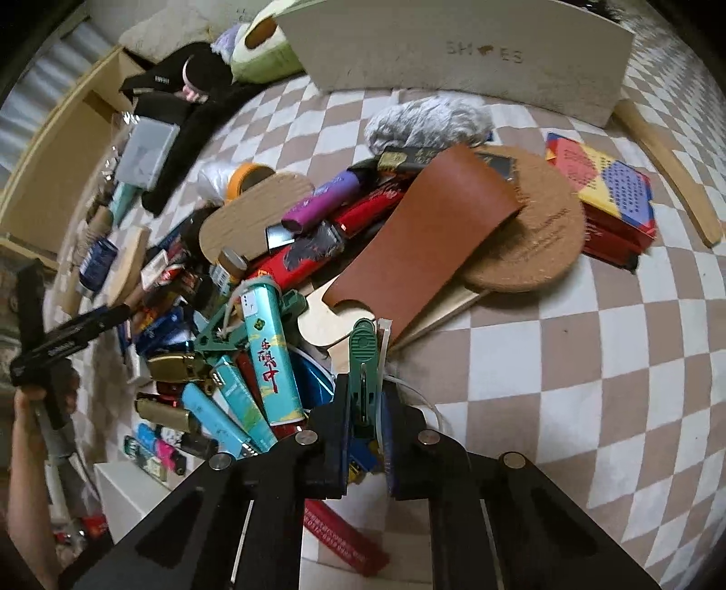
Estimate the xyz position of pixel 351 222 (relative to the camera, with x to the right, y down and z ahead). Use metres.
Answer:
(-0.008, -0.049, 0.148)

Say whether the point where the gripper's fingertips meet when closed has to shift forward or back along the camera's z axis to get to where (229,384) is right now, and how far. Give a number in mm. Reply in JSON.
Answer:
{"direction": "forward", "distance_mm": 32}

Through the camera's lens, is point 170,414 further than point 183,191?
No

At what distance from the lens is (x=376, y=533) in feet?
0.402

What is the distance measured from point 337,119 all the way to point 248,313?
0.639 feet

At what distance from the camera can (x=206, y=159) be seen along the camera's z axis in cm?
27.9

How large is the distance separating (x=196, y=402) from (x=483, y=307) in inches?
7.73

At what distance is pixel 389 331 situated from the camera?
12.8 centimetres

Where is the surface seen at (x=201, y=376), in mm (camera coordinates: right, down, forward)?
(-118, 46, 173)

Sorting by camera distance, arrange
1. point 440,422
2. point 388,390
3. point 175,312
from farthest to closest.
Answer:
point 175,312 → point 440,422 → point 388,390

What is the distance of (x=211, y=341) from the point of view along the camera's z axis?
0.549ft

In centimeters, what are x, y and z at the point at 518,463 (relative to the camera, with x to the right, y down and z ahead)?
(4.4, 4.3, 6.3)

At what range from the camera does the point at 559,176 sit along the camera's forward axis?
11.7cm

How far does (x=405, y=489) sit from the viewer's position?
64 millimetres

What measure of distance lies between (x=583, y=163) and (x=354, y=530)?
265mm

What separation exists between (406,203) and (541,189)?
7.7 cm

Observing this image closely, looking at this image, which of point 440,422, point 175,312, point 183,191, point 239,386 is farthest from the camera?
point 183,191

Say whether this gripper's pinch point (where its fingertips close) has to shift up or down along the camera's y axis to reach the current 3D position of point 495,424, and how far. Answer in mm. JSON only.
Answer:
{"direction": "down", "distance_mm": 19}

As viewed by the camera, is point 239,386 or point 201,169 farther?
point 201,169

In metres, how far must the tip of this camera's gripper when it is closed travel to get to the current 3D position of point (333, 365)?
0.028

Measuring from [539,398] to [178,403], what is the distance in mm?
253

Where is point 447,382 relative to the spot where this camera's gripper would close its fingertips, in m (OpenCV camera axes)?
(0.040, -0.001, 0.006)

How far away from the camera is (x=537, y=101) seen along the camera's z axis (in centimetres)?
15.6

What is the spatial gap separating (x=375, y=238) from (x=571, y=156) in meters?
0.143

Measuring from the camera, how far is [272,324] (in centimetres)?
14.0

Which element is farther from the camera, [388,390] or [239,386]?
[239,386]

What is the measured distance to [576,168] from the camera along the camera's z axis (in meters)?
0.121
